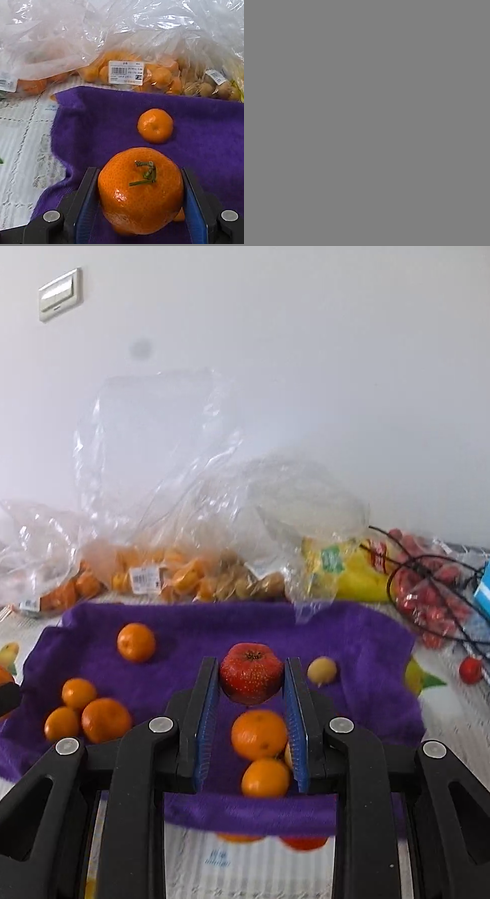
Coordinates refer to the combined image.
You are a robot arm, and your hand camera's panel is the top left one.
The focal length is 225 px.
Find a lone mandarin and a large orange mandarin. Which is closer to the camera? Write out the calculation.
Lone mandarin: at (155, 125), depth ≈ 25.3 cm
Large orange mandarin: at (141, 190), depth ≈ 9.1 cm
Compare the depths: 9.1 < 25.3
Answer: large orange mandarin
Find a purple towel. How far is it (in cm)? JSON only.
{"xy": [217, 125], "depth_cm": 31.8}
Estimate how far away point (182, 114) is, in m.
0.31
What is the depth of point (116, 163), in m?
0.10
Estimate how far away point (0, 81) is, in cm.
25.7
